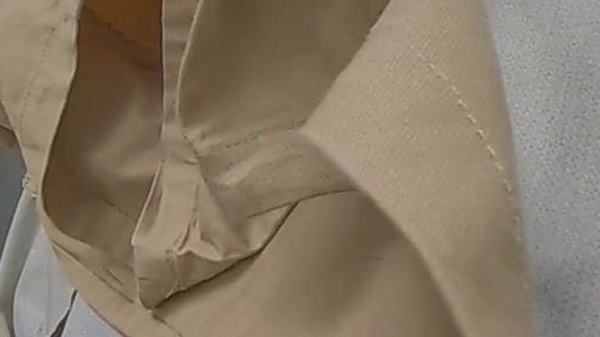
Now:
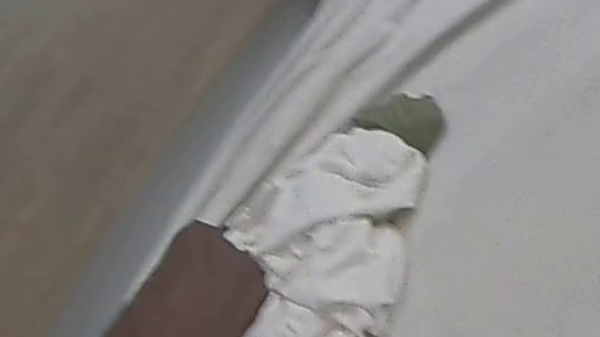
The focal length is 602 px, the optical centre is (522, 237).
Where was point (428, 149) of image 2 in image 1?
out of view
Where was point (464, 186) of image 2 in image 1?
out of view
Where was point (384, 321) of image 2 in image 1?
out of view
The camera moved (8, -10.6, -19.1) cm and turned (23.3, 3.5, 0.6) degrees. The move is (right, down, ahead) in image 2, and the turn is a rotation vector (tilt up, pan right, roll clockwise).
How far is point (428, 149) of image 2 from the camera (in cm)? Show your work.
Match in image 1: out of view, so can't triangulate
Depth by eye ≈ 56.6 cm
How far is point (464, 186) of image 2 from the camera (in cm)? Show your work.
Match in image 1: out of view, so can't triangulate
Depth by eye ≈ 49.5 cm
